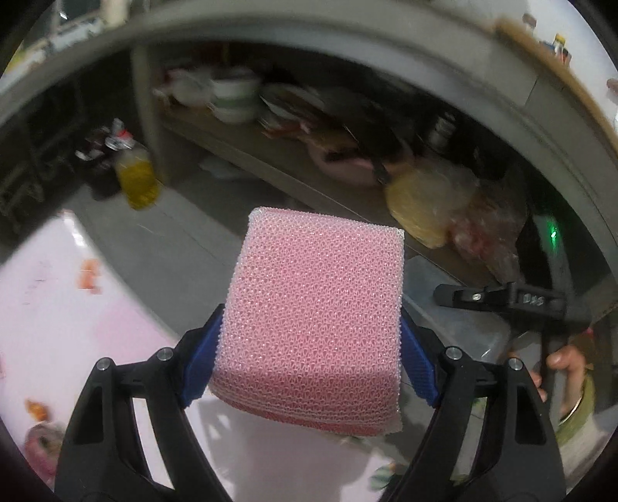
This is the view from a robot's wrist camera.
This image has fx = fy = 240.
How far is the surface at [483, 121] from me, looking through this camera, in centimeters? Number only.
20.8
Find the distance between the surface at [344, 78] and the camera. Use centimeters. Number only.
63.1
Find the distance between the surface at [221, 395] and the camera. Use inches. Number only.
3.1
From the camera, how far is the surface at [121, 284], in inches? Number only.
8.0
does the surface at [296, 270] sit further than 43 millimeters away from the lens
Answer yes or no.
yes
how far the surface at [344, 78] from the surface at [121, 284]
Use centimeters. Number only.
79.9
